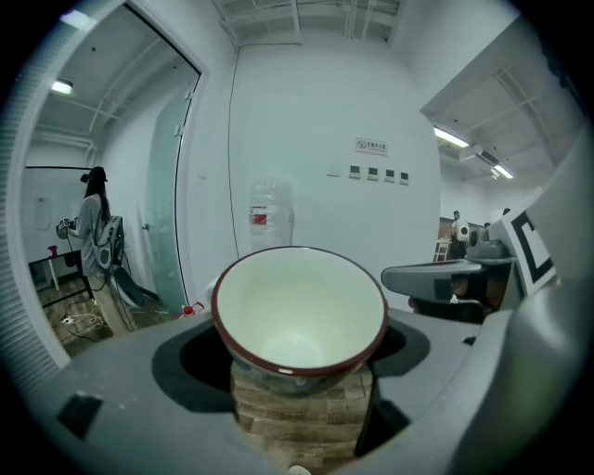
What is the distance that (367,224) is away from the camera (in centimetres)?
95.9

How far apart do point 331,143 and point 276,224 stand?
722 mm

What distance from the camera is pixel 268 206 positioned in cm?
74.8

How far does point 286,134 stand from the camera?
2.956ft

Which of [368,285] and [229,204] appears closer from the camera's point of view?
[368,285]

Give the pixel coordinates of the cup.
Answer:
(299,320)

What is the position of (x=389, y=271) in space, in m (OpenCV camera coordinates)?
(0.105, 0.039, 0.141)

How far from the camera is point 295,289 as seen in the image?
0.097 m

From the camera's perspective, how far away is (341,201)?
95.2 cm

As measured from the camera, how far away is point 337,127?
0.867 m

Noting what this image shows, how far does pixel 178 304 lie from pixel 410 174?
7.018ft

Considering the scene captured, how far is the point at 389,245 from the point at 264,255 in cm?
114.0

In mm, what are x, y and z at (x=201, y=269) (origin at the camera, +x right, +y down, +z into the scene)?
(-760, 257, 980)

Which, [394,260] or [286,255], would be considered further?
[394,260]

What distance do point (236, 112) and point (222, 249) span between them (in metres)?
1.157

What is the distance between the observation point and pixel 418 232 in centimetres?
93.1

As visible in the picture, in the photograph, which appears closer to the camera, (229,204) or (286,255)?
(286,255)

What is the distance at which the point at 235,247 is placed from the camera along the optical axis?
103.2cm
